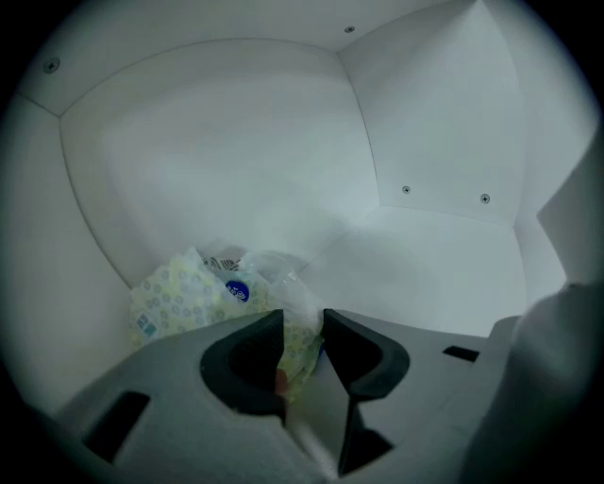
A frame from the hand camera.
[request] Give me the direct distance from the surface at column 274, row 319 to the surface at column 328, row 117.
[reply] It's about 21.3 centimetres.
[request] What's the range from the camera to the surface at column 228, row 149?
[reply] It's 9.7 centimetres away.
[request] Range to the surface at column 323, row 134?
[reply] That's 14.1 centimetres.
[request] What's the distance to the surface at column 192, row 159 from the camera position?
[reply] Somewhere near 8.4 centimetres.
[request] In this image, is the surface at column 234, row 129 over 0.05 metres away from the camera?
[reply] yes
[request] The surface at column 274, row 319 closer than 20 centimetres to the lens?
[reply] yes
